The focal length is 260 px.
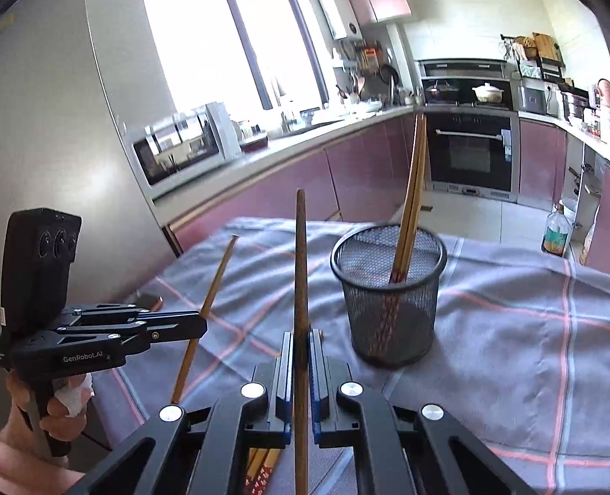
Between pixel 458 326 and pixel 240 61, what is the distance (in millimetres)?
1889

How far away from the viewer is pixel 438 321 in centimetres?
23.0

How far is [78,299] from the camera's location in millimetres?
386

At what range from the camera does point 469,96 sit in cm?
166.4

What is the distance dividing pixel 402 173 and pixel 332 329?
185.4 cm

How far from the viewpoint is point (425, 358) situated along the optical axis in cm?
20.1

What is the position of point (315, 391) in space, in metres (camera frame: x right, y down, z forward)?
(0.004, 0.047, 0.077)

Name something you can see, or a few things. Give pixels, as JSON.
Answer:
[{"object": "checked cloth", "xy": [532, 330]}, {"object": "lighter chopstick", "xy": [207, 305]}, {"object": "dark chopstick", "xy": [299, 279]}]

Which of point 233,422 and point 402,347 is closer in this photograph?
point 233,422

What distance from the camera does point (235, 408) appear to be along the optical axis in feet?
0.210

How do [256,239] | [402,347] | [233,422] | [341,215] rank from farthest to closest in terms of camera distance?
[341,215] > [256,239] > [402,347] > [233,422]

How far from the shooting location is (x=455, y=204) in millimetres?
1901

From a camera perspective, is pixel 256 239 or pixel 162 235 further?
pixel 162 235

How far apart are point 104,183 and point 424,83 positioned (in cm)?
266.5

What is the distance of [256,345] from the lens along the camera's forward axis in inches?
10.48

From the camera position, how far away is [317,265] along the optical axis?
0.363 m

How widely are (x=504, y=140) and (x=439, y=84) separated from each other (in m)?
0.770

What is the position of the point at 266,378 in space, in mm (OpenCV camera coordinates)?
(-14, 46, 84)
